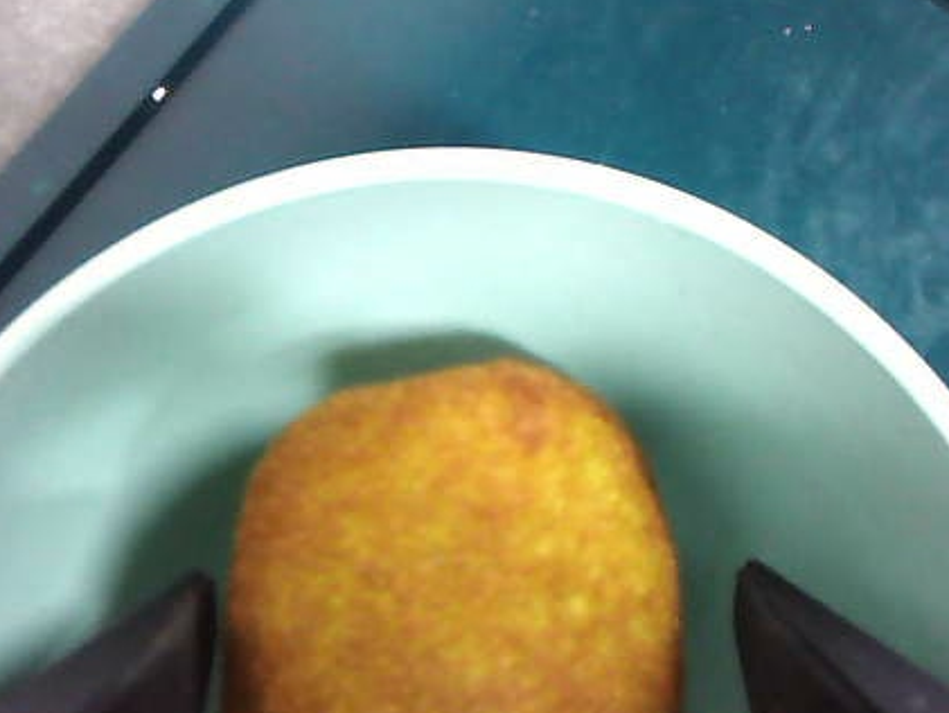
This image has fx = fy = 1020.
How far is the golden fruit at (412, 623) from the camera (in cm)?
11.4
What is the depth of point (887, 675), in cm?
9.2
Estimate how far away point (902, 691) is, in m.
0.090
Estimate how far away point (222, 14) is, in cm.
16.8
